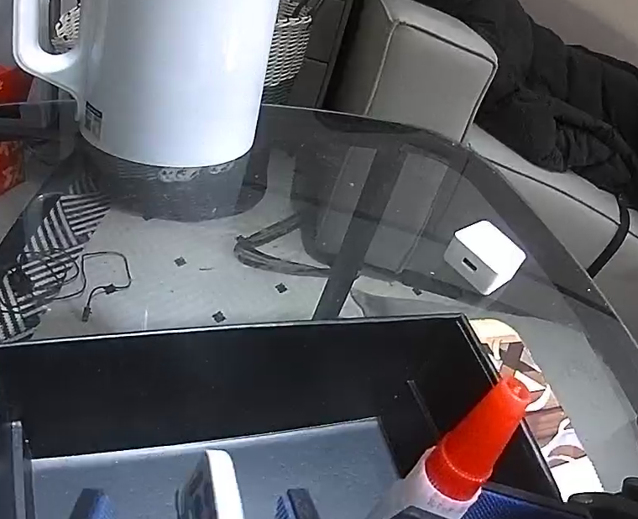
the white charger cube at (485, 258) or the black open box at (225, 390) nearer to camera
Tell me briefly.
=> It's the black open box.
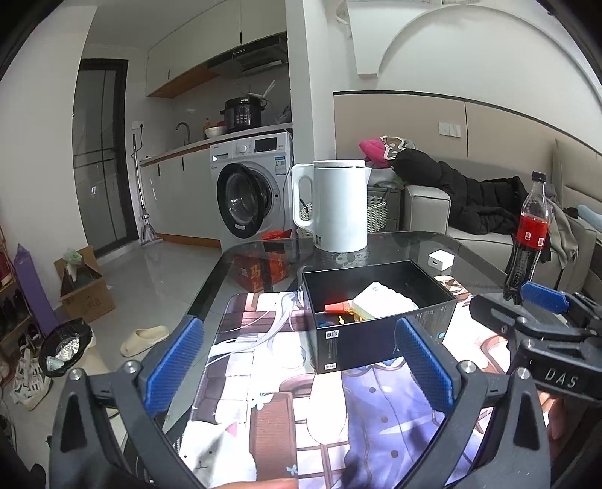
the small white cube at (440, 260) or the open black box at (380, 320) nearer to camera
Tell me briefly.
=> It's the open black box.
